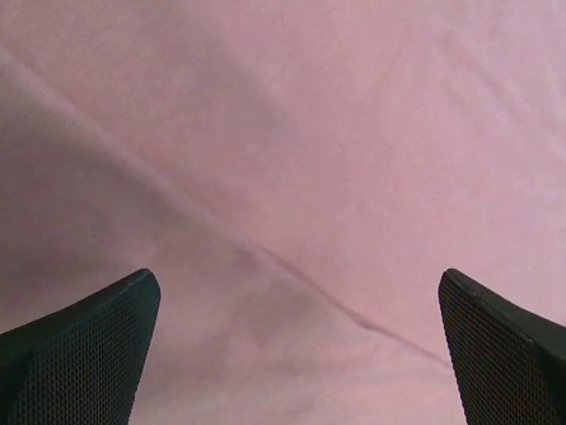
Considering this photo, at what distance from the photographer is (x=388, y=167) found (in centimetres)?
22.5

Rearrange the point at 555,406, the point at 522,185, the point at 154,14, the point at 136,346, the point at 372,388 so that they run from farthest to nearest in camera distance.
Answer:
the point at 522,185 → the point at 372,388 → the point at 154,14 → the point at 136,346 → the point at 555,406

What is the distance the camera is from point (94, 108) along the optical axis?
0.158m

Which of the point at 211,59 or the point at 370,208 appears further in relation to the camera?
the point at 370,208

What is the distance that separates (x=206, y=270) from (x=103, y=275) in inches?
1.44

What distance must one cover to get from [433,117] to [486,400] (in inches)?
6.19

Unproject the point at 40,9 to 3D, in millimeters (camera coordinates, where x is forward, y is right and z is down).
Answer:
(145, -69, -57)

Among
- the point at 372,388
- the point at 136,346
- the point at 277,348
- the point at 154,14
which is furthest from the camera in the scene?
the point at 372,388

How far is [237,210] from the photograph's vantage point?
18.9 centimetres

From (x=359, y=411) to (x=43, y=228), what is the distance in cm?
17.2

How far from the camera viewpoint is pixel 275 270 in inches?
8.02

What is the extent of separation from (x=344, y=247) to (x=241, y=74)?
8.7cm

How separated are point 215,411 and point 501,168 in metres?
0.195

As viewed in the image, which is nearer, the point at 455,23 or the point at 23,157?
the point at 23,157

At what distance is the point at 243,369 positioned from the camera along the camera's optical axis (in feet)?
0.671

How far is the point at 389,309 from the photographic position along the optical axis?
24.3 centimetres

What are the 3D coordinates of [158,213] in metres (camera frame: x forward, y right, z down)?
(0.174, -0.043, 0.000)

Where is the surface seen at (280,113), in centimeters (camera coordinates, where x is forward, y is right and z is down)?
(19.1, -0.1, -3.8)

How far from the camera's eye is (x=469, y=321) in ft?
0.386

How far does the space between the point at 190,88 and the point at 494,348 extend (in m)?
0.125

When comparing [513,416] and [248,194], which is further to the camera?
[248,194]

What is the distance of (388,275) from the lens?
0.782 ft

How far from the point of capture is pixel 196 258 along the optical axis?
185 mm
